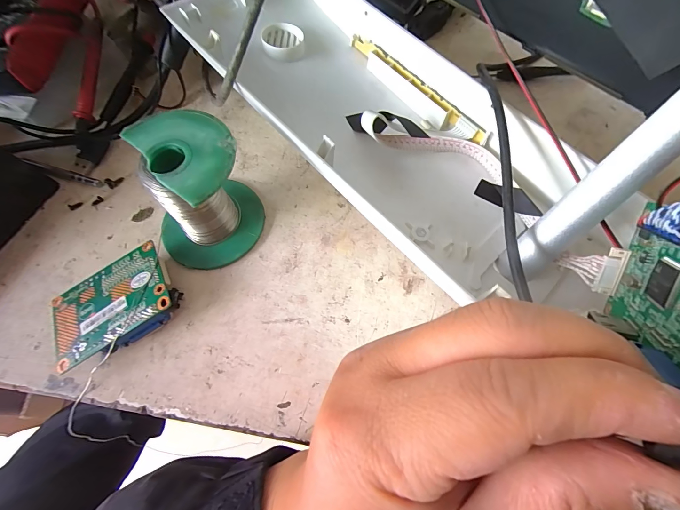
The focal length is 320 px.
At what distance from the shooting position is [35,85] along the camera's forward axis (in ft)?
0.709

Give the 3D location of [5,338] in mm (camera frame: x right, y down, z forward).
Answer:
(-198, 50, 189)

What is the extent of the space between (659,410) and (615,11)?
0.493ft

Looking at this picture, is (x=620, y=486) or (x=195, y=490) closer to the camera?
(x=620, y=486)

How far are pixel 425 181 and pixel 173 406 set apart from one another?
0.198 meters

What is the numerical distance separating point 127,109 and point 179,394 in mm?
236

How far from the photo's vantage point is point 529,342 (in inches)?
3.10

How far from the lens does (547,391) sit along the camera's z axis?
6.9cm

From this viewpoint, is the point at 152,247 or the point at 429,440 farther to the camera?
the point at 152,247

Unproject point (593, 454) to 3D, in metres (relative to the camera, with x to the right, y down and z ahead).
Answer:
(0.061, 0.048, 0.077)

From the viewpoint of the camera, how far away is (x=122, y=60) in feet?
0.880

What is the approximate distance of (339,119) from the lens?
0.685 feet

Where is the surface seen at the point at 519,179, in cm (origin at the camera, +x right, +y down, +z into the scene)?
(11.5, -4.8, 20.5)

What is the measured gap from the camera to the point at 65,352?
6.97 inches

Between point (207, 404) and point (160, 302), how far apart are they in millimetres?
62

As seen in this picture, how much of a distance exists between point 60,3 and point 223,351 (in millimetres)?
263

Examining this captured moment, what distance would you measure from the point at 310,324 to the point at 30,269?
7.27 inches

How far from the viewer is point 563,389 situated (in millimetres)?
69

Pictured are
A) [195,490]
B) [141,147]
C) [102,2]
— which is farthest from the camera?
[102,2]

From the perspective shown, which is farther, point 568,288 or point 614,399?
point 568,288

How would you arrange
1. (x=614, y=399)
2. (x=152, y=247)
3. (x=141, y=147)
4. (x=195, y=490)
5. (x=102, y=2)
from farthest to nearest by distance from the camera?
1. (x=102, y=2)
2. (x=152, y=247)
3. (x=141, y=147)
4. (x=195, y=490)
5. (x=614, y=399)

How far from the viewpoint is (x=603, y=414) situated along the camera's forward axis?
0.067 meters

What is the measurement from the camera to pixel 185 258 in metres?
0.208
